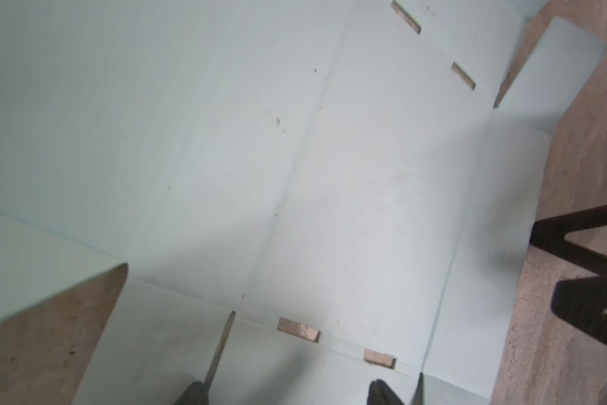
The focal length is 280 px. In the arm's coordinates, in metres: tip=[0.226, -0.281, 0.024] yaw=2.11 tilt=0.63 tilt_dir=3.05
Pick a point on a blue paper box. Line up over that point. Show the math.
Blue paper box: at (247, 142)
Spot straight below the gripper: (267, 374)
Offset right in the image: about -0.010 m
Offset up in the image: about 0.083 m
Image right, in the arm's axes = (cos(yaw), sin(yaw)) = (cos(2.11), sin(2.11)) = (-0.513, 0.858)
Image up, in the arm's axes = (-sin(yaw), cos(yaw)) = (-0.858, -0.513)
Move = offset right * image right + offset up * image up = -0.010 * (-0.513, 0.858) + 0.083 * (-0.858, -0.513) = (-0.066, -0.051) m
Goal = tip + move = (0.226, -0.281) + (-0.066, -0.051) = (0.160, -0.332) m
Length of the move = sqrt((-0.066)^2 + (-0.051)^2) = 0.083 m
Lined up to begin with (within 0.02 m)? 0.083 >= 0.02, so no
